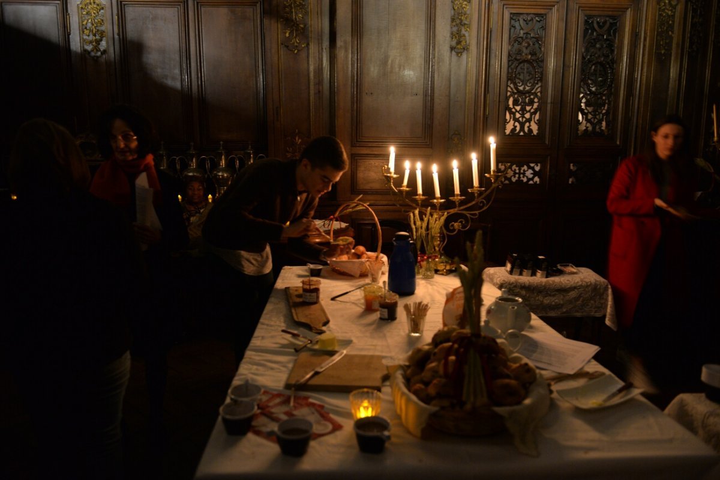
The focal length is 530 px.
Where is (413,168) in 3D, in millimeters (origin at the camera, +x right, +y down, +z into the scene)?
(499, -663, 4879)

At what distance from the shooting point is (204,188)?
15.8ft

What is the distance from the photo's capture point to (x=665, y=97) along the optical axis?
4.89 metres

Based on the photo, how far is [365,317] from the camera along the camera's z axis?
2.07 metres

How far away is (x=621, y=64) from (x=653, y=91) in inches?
15.1

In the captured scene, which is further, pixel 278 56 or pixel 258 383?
pixel 278 56

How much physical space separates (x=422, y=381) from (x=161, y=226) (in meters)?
1.55

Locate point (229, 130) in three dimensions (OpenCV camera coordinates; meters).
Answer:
(-1.25, -1.05, 5.03)

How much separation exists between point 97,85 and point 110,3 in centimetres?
73

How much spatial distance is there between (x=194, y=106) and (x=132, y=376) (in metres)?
2.70

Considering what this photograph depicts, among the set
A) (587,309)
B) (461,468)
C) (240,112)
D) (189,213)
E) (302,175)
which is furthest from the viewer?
(240,112)

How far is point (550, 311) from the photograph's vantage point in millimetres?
3051

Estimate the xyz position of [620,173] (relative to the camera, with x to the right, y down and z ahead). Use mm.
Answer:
(1730, -439, 3492)

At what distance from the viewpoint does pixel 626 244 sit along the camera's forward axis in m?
3.42

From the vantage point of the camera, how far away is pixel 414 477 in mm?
1082

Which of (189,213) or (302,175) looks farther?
(189,213)

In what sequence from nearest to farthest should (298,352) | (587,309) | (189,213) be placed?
(298,352)
(587,309)
(189,213)

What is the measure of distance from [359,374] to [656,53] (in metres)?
4.77

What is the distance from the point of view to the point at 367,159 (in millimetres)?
4863

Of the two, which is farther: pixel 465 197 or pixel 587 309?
pixel 465 197

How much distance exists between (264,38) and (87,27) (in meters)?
1.64

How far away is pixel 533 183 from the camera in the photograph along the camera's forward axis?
16.4 ft

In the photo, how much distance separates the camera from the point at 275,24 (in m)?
4.64
